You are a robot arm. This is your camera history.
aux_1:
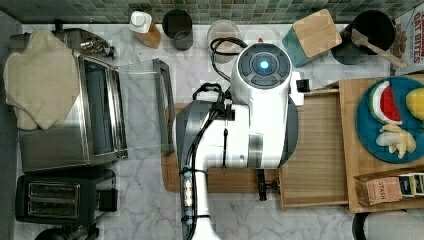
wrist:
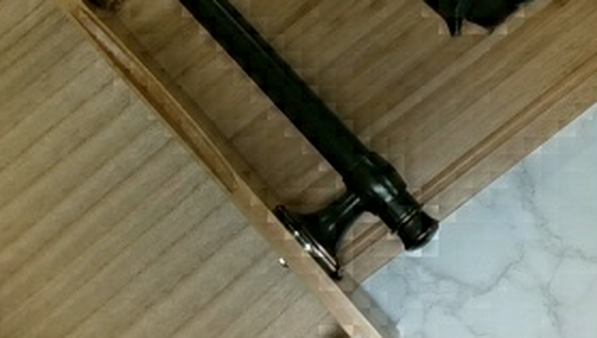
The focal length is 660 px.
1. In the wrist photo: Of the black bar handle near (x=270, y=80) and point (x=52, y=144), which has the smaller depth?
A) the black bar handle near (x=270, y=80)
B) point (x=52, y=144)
A
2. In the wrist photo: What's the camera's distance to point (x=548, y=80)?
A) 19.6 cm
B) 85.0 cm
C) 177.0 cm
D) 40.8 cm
D
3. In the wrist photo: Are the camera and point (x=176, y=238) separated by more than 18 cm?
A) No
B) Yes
B
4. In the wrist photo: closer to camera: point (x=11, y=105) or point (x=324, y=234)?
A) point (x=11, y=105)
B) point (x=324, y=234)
B
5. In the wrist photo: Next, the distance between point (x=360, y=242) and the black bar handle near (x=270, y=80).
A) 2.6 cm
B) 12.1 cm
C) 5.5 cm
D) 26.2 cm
B
